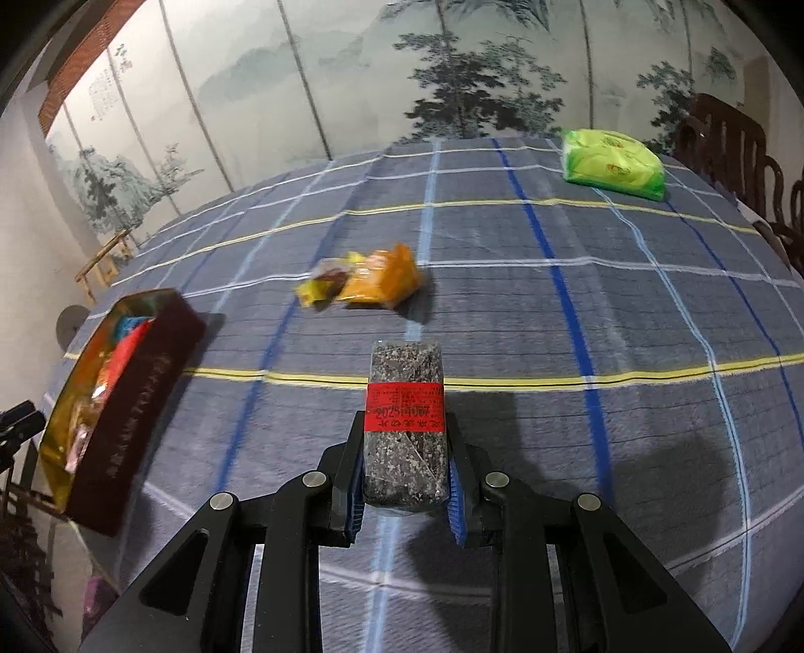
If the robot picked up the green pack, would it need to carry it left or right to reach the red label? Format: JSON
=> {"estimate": "left"}
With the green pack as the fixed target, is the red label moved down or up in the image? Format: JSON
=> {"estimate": "up"}
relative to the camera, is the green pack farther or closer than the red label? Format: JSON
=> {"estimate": "farther"}
